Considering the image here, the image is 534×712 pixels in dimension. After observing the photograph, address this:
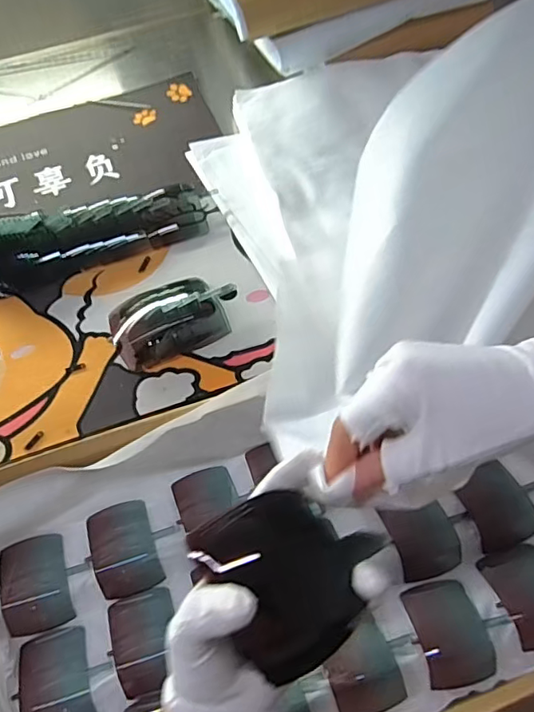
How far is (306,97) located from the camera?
70.9 cm

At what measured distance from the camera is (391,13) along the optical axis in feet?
2.41

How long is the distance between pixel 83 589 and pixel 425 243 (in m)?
0.44

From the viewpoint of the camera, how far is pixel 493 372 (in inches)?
10.94

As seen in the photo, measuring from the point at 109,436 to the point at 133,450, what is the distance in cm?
2.7

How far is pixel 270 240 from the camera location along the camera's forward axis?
2.038 ft

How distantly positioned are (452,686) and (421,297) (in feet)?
1.13

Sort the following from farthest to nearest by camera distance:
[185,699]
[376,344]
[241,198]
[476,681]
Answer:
[241,198]
[476,681]
[376,344]
[185,699]

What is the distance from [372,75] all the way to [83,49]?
0.43 metres

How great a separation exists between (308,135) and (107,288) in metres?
0.31

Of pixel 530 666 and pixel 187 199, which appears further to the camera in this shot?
pixel 187 199

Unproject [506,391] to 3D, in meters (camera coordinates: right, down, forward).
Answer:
(0.116, 0.018, 0.275)

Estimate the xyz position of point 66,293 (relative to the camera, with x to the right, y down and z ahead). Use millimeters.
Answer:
(-230, -71, 602)

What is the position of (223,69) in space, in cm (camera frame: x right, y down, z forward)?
(-7.0, -44.7, 86.2)

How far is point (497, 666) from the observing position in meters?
0.49

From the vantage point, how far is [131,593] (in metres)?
0.52

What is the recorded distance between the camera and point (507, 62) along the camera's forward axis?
0.54 metres

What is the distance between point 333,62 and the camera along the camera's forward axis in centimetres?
73.3

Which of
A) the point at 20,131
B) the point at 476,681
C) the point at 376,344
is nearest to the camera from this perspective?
the point at 376,344

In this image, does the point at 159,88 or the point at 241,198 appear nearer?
the point at 241,198

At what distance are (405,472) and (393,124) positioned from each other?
1.335ft

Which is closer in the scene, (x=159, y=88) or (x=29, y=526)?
(x=29, y=526)

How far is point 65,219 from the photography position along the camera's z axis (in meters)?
0.61
